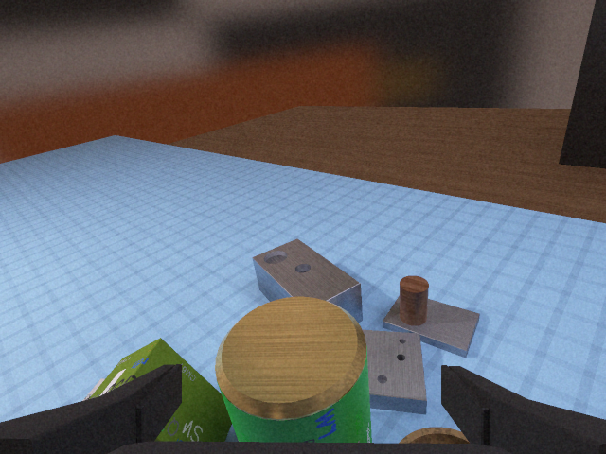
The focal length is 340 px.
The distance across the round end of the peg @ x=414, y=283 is 24 mm.
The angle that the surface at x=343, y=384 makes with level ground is 44°.
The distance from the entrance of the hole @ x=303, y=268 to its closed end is 9 mm.
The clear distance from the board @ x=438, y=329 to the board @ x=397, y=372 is 6 mm.
